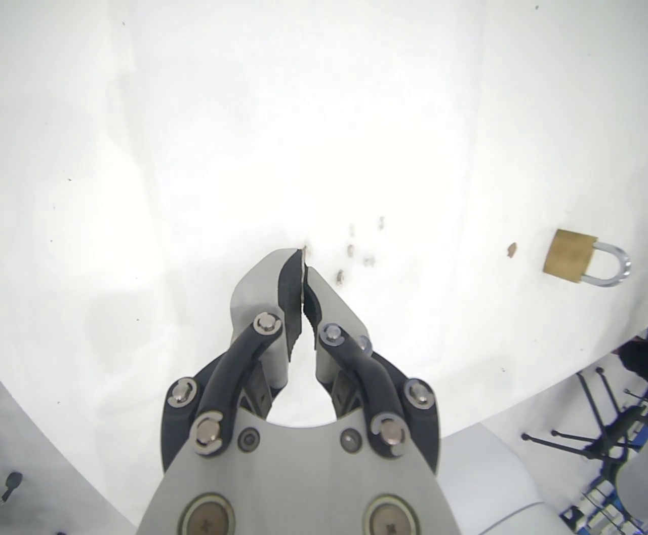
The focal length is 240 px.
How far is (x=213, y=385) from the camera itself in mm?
70

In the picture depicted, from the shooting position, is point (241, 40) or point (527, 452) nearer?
point (241, 40)

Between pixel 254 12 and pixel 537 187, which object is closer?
pixel 254 12

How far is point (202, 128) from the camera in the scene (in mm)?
124

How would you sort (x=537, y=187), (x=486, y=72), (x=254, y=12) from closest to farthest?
(x=254, y=12)
(x=486, y=72)
(x=537, y=187)

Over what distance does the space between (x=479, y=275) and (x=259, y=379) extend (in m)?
0.22

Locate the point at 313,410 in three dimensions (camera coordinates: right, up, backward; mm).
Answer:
(6, -126, -217)

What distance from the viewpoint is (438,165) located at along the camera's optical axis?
0.17m

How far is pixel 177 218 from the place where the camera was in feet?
0.44

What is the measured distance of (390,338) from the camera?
0.21m

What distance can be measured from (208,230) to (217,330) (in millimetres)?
69

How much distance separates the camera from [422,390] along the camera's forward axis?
0.238ft

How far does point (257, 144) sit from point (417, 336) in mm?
203

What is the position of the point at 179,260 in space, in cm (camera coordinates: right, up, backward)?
(-7.6, 0.6, -14.3)

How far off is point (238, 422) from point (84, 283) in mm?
135

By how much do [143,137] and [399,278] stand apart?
7.39 inches

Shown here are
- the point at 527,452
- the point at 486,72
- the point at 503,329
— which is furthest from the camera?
the point at 527,452

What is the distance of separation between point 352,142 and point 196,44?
0.10 metres

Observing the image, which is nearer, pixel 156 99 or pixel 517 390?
pixel 156 99

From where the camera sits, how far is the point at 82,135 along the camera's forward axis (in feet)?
0.36

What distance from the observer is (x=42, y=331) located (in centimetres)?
13.5

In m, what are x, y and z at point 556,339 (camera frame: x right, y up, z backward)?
(0.318, -0.088, -0.287)

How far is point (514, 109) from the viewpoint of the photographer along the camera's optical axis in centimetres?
16.7
